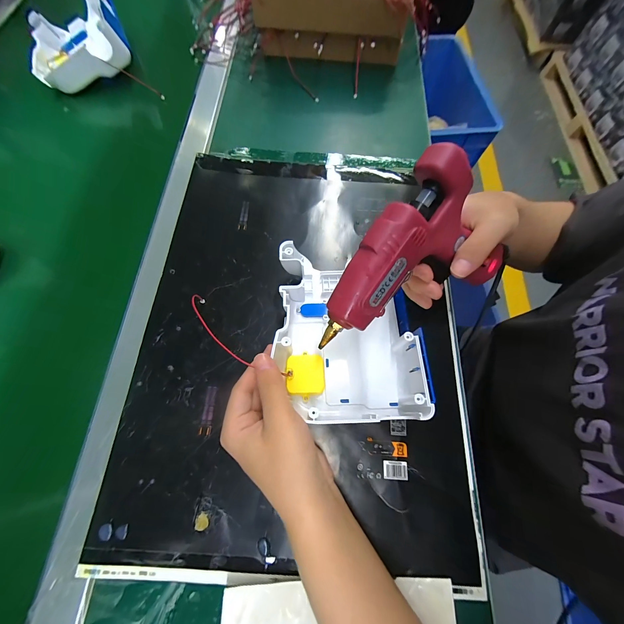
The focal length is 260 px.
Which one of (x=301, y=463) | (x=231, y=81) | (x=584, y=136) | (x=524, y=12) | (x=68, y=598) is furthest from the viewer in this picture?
(x=524, y=12)

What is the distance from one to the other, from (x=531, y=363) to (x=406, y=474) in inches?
6.97

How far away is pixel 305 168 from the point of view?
0.397m

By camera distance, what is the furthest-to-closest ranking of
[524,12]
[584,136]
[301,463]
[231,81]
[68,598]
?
[524,12]
[584,136]
[231,81]
[68,598]
[301,463]

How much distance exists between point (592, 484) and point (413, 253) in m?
0.208

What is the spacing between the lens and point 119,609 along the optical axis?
22.3cm

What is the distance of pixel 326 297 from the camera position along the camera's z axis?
0.293 metres

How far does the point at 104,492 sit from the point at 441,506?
31.8cm

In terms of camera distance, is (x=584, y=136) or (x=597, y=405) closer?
(x=597, y=405)

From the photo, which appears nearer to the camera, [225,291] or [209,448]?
[209,448]

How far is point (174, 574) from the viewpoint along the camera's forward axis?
9.07 inches

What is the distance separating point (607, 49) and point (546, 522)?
218.6cm

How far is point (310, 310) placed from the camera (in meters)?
0.289

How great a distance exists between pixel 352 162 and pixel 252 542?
47.9 centimetres

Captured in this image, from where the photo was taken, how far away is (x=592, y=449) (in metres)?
0.194

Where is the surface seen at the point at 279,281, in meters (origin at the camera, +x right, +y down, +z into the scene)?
(-0.040, -0.038, 0.330)

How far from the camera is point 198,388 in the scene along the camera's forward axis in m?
0.283

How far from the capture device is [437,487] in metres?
0.257

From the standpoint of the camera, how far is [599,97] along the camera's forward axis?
1329mm

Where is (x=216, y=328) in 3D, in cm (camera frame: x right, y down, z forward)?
(-11.1, 1.9, 30.7)

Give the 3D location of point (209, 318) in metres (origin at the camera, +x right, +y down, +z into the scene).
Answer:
(-0.121, 0.007, 0.312)

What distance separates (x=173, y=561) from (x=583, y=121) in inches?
88.84

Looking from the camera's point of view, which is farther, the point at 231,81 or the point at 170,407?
the point at 231,81
